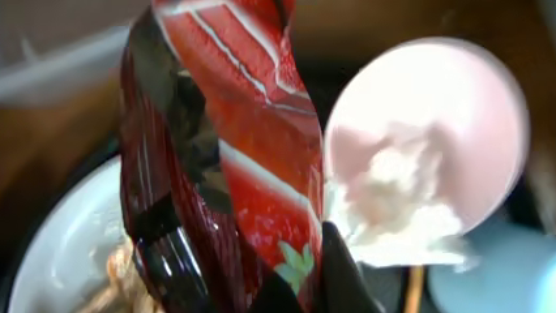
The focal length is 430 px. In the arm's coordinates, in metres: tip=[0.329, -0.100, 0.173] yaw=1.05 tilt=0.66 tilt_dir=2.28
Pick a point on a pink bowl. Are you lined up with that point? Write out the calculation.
Pink bowl: at (437, 85)
Spot straight below the gripper: (243, 191)
Error right in the picture ≈ 0.118 m
Error up in the picture ≈ 0.069 m
Picture right, in the arm's axes = (cos(yaw), sin(yaw)) = (cos(1.05), sin(1.05)) = (0.498, 0.867)
Picture up, in the arm's axes = (-sin(yaw), cos(yaw)) = (-0.867, 0.498)
Move = error right × picture right + error up × picture up = 0.118 × (0.498, 0.867) + 0.069 × (-0.867, 0.498) = (-0.001, 0.137) m
Target = tip + move = (0.329, -0.100) + (-0.001, 0.137) = (0.328, 0.037) m
Length of the move = √((-0.001)² + 0.137²) = 0.137 m
Lined up (within 0.02 m)? 0.137 ≥ 0.02, so no
